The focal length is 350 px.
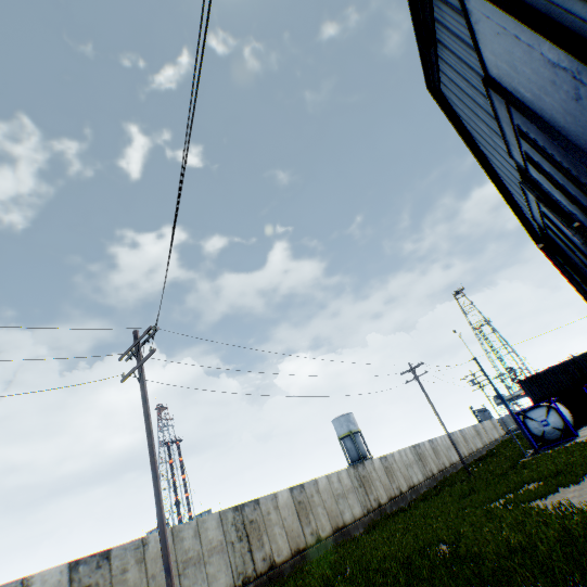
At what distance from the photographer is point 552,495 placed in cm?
1389

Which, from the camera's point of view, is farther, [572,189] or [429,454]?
[429,454]

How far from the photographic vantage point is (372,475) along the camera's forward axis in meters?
25.3

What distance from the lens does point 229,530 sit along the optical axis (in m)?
15.1

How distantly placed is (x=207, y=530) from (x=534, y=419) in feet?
88.3

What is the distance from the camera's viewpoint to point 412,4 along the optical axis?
10.6 metres

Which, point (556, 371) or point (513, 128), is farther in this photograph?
point (556, 371)

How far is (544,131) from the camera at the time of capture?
29.9 feet

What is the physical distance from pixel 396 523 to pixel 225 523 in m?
9.03

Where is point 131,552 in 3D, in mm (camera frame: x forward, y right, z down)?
(12017, -5824, 9303)

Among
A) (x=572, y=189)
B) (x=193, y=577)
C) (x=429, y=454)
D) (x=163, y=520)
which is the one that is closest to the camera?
(x=163, y=520)

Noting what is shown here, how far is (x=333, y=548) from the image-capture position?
17.5 metres

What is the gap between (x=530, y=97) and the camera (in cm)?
892

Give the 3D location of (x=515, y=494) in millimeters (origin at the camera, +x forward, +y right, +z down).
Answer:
(15171, 9494, 8653)

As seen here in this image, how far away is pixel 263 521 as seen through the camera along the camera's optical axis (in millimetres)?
16585

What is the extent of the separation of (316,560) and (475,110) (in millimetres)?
21872

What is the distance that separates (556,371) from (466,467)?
2054 centimetres

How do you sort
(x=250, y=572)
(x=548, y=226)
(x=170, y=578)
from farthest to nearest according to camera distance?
(x=548, y=226) → (x=250, y=572) → (x=170, y=578)

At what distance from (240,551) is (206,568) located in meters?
1.81

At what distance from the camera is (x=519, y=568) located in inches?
306

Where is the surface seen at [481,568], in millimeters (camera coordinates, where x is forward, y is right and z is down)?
(8347, 4441, 6557)

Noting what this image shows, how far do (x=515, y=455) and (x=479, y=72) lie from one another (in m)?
30.3
